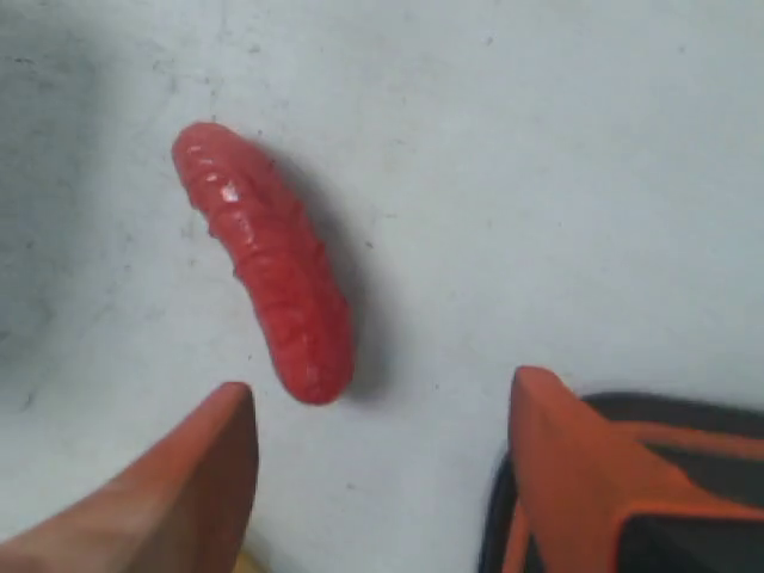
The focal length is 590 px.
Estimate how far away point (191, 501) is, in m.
0.08
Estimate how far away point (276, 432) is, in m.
0.20
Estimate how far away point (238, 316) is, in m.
0.20
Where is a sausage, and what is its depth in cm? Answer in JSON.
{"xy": [232, 182], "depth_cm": 16.7}
